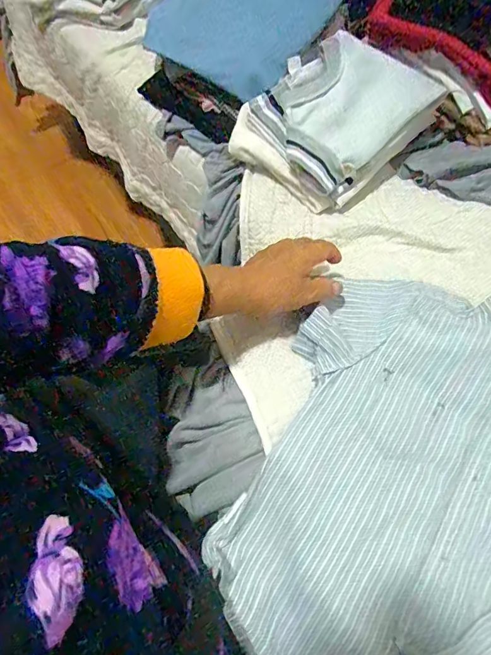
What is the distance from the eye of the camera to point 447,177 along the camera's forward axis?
574 mm

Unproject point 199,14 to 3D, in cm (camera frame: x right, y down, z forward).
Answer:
(-6.1, -41.5, 57.6)

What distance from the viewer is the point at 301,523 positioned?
384 mm

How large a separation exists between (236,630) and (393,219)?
47.3 centimetres

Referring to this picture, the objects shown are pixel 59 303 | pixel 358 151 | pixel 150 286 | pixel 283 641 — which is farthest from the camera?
pixel 358 151

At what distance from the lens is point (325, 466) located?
15.73 inches

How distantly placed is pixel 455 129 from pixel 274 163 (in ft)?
0.89

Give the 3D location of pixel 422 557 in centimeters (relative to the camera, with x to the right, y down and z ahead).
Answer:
(15.2, 19.7, 37.2)

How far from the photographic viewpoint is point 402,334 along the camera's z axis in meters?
0.46

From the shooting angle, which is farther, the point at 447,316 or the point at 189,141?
the point at 189,141

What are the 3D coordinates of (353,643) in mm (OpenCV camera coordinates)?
(87, 255, 350)

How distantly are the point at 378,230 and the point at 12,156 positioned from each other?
1.16 m

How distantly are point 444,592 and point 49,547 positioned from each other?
12.81 inches

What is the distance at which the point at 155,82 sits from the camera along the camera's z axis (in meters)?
0.66

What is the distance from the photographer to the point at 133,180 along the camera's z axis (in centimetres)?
76.7

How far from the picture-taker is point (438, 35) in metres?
0.58

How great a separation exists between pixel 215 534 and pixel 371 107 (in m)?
0.52

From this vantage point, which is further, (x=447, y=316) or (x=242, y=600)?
(x=447, y=316)

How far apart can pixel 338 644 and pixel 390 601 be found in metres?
0.05

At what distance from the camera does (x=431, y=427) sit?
427 millimetres

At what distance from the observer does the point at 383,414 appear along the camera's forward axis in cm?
42.6

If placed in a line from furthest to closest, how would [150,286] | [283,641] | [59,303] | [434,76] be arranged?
[434,76], [283,641], [150,286], [59,303]

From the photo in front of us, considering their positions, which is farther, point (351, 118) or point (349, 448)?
point (351, 118)
